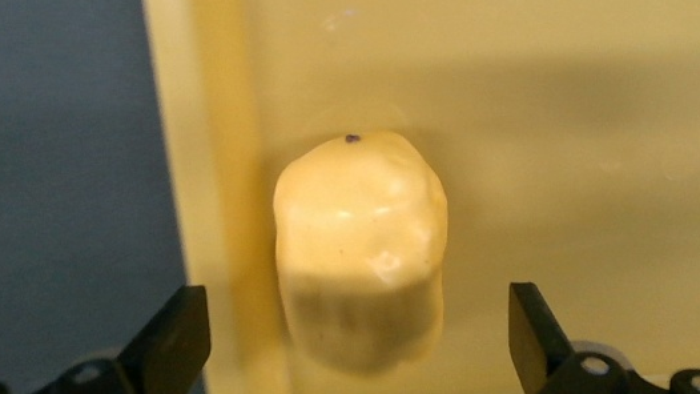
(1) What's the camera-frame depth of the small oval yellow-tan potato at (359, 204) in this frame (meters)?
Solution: about 0.161 meters
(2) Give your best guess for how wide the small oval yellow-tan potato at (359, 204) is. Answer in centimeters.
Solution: about 5.5 centimeters
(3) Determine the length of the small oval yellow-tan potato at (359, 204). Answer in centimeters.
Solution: about 8.3 centimeters
